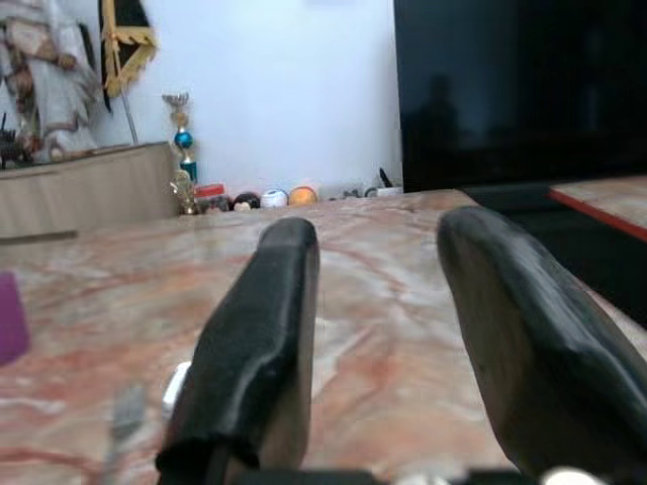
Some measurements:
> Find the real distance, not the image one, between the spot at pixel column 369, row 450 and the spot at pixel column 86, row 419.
21.7 cm
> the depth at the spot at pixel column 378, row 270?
53.7 cm
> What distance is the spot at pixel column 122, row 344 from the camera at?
41.5 cm
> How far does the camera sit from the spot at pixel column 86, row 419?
31.0 cm
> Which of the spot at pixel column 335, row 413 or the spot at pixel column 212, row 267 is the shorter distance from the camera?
the spot at pixel column 335, row 413
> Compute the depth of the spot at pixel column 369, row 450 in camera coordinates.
26.1 cm
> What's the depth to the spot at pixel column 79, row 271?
64.5 cm
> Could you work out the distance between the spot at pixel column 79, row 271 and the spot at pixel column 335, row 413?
53.5 cm
